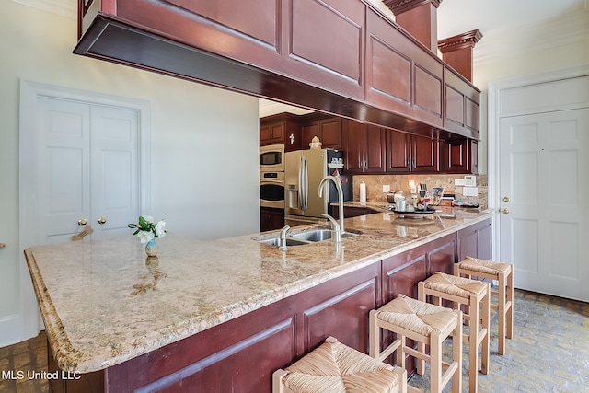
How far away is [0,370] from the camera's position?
211 centimetres

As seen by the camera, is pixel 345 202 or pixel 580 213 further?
pixel 345 202

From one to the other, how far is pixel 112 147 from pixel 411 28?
287 centimetres

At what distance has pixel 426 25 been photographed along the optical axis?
2.51 m

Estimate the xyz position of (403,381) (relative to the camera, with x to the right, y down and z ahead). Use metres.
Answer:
(0.38, 0.65, 1.09)

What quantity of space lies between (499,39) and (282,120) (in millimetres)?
3037

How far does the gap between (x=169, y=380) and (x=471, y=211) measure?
342 cm

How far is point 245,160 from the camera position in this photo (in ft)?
12.7

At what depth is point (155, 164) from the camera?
3.12 meters

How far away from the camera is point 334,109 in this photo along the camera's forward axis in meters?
1.89

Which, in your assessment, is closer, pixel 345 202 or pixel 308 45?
pixel 308 45

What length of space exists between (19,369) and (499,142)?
15.8 feet

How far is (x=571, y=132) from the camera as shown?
316 cm

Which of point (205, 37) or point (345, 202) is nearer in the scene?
point (205, 37)

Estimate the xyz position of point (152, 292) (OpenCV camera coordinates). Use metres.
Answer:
(-0.44, 0.30, 0.97)

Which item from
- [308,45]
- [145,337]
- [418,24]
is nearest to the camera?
[145,337]

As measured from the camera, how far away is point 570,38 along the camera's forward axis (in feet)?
10.3

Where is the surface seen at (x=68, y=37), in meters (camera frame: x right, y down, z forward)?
(-1.95, -1.37, 2.69)

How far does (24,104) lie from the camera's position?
8.13ft

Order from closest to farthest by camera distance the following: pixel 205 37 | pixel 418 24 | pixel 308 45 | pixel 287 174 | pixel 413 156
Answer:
pixel 205 37, pixel 308 45, pixel 418 24, pixel 413 156, pixel 287 174

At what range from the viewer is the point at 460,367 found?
162 centimetres

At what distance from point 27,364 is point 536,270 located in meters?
4.73

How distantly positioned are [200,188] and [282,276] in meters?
2.56
